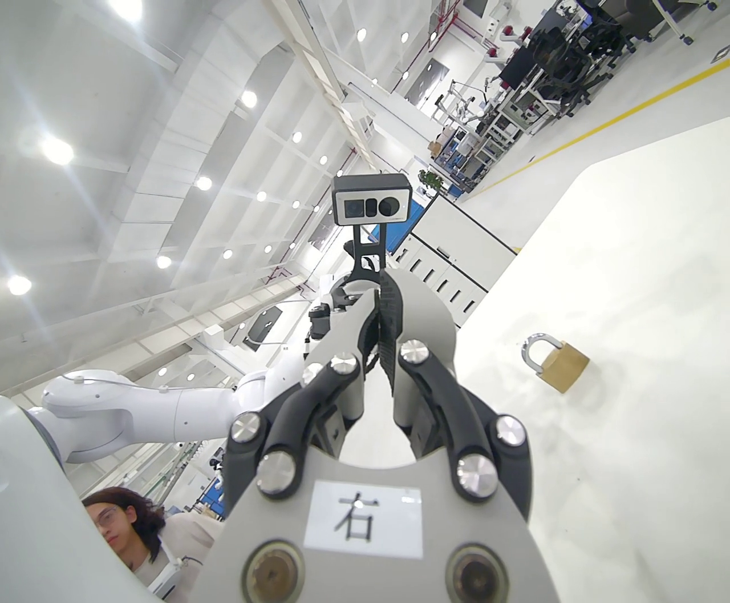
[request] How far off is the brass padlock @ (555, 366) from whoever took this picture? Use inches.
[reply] ~10.2 in.
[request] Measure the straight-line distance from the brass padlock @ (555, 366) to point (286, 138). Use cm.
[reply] ~529.7 cm.
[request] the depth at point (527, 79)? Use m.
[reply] ~3.745 m.
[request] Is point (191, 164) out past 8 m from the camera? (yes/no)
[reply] No.
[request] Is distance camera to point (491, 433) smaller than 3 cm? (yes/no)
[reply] No.
